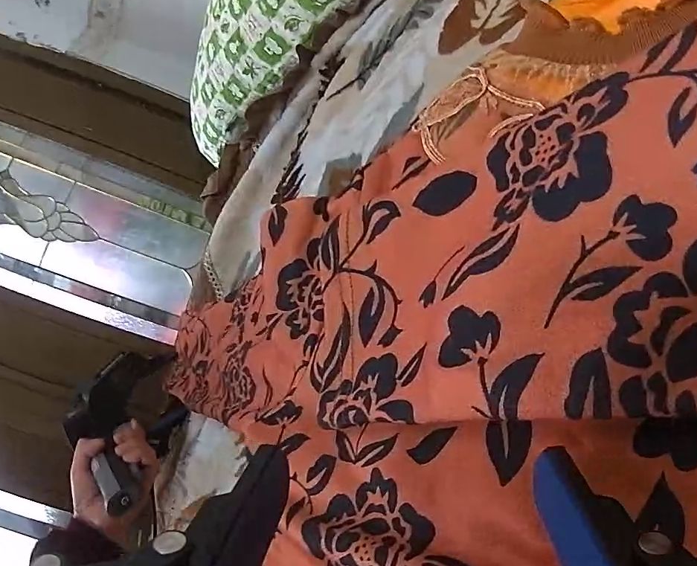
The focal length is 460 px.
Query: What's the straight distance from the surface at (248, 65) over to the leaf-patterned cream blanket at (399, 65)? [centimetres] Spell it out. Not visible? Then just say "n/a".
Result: twenty-five centimetres
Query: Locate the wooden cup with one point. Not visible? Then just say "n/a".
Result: n/a
